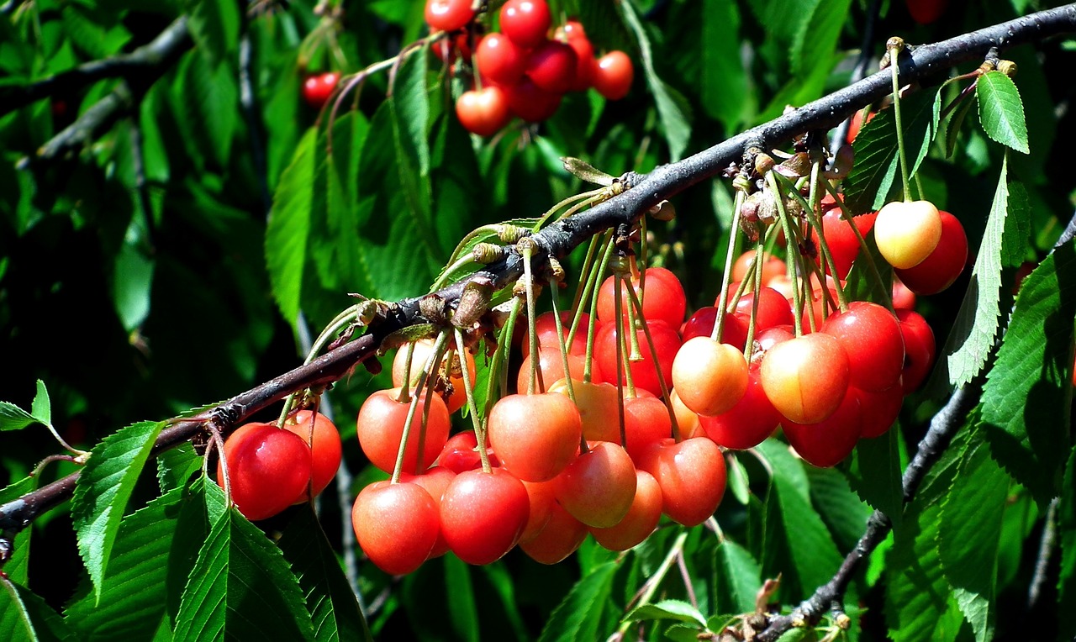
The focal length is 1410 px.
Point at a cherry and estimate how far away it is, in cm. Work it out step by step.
Location: (265, 469)
Edge pixels: (264, 518), (265, 423)
Size in pixels = √((265 - 264)² + (518 - 423)²) = 95 px
True size ≈ 2.4 cm
Distance from the camera = focal length · true size / size in pixels = 1410 · 2.4 / 95 = 35.6 cm
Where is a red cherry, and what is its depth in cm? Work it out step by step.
Location: (483, 514)
Edge pixels: (463, 560), (504, 470)
Size in pixels = √((504 - 463)² + (560 - 470)²) = 99 px
True size ≈ 2.4 cm
Distance from the camera = focal length · true size / size in pixels = 1410 · 2.4 / 99 = 34.2 cm
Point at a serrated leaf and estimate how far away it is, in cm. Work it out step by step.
Location: (978, 301)
Edge pixels: (957, 385), (1006, 155)
Size in pixels = √((1006 - 957)² + (385 - 155)²) = 235 px
True size ≈ 6.1 cm
Distance from the camera = focal length · true size / size in pixels = 1410 · 6.1 / 235 = 36.6 cm
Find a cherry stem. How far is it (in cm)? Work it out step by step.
Location: (899, 122)
Edge pixels: (894, 46), (906, 201)
Size in pixels = √((906 - 894)² + (201 - 46)²) = 155 px
True size ≈ 4.2 cm
Distance from the camera = focal length · true size / size in pixels = 1410 · 4.2 / 155 = 38.2 cm
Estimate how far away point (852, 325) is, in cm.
35.2
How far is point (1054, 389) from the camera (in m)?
0.38
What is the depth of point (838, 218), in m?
0.40
